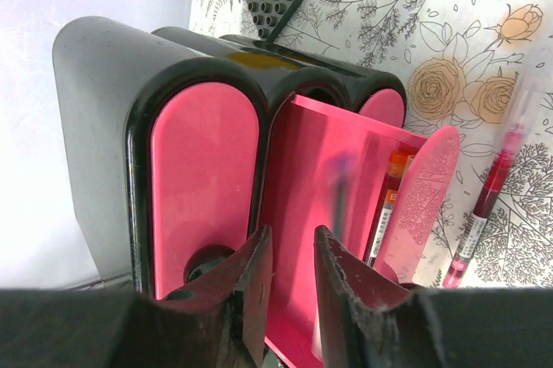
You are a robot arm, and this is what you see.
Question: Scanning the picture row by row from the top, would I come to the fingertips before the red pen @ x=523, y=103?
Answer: no

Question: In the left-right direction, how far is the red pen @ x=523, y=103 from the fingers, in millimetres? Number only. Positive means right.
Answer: +121

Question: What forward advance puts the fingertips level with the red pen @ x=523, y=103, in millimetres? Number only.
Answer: 66

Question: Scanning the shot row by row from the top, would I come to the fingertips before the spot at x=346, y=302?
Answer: yes

